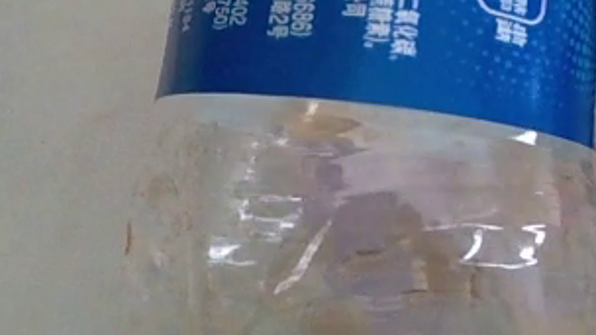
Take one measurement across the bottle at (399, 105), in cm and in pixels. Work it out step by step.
Actual size ≈ 4.9 cm
Edges: (162, 84), (594, 123)
Size in the image = √((594 - 162)² + (123 - 84)²) = 434 px
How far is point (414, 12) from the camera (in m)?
0.077
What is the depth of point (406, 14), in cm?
7.6
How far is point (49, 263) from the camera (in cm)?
46.2
